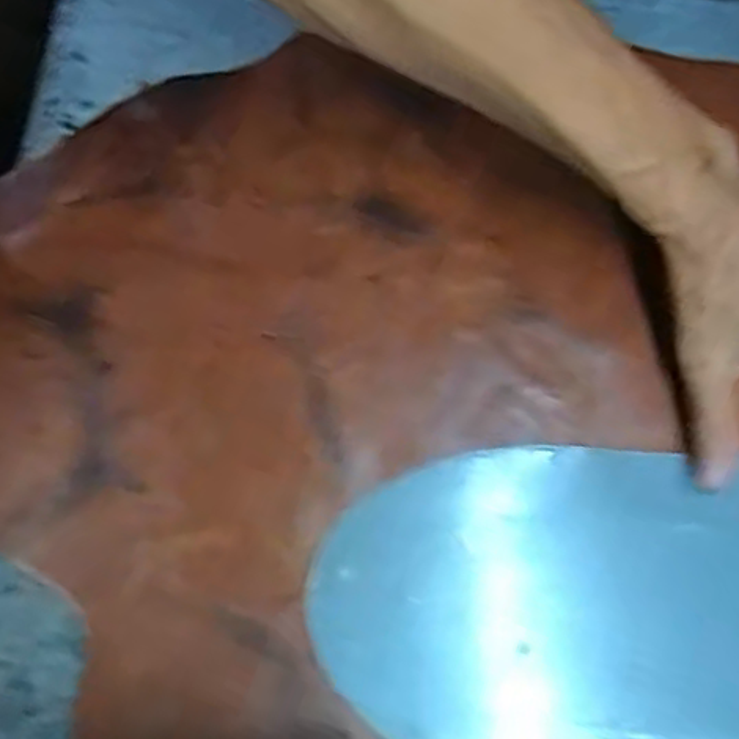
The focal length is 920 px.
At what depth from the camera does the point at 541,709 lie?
1.340 feet

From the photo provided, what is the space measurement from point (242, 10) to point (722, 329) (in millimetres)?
296

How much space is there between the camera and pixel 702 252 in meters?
0.38

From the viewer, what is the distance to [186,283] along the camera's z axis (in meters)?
0.45

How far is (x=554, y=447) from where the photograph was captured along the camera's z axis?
0.43 meters

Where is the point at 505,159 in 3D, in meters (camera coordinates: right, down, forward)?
(0.070, -0.108, 0.458)

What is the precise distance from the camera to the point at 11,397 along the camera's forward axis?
425mm

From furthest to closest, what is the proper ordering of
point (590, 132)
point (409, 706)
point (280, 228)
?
point (280, 228) > point (409, 706) > point (590, 132)

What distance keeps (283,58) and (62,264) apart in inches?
6.14

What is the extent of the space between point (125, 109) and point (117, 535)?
0.22m

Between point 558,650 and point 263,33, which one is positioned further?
point 263,33

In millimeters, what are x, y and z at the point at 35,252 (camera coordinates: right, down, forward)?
(-161, -57, 443)

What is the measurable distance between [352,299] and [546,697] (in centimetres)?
19.8

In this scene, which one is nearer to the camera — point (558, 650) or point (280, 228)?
point (558, 650)

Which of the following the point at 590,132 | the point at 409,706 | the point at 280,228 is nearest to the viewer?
the point at 590,132

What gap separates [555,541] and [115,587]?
7.71 inches

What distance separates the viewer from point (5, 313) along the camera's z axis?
1.418ft

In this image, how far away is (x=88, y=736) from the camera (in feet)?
1.33

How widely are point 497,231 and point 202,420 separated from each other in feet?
0.56

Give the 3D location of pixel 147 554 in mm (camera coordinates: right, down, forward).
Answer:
(-98, 80, 417)

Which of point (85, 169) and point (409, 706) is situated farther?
point (85, 169)

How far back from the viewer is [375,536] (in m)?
0.42

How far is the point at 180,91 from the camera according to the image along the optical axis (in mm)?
475
